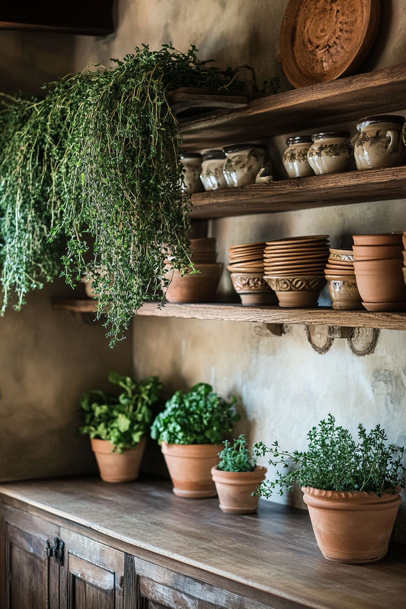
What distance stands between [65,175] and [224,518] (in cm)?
127

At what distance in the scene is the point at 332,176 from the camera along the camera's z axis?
1.87 m

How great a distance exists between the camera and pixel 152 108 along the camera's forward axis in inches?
79.2

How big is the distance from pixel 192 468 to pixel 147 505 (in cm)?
22

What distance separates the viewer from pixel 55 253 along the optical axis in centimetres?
267

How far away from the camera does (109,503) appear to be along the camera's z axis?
2.43m

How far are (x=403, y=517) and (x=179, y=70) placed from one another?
4.98ft

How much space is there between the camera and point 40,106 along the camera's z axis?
2516 mm

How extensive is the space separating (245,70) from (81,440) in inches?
65.8

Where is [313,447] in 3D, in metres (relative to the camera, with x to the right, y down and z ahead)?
(0.32, 0.41, 1.97)

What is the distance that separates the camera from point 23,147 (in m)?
2.44

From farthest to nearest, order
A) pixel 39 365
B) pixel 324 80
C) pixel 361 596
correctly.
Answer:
pixel 39 365 > pixel 324 80 > pixel 361 596

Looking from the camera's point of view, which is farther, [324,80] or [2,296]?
[2,296]

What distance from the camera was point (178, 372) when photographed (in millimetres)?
2881

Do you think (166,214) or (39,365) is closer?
(166,214)

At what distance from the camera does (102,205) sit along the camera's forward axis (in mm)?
2057

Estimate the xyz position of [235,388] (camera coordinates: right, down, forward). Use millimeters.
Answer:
(124, 320, 2609)

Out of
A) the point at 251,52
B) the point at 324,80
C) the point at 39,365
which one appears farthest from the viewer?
the point at 39,365

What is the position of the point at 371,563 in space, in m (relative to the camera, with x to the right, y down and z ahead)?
(0.45, 0.69, 1.82)

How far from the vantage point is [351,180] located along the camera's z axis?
5.96 feet

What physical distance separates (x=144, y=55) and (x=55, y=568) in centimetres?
173

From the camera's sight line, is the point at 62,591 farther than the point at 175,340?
No

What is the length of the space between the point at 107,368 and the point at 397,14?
6.08 ft
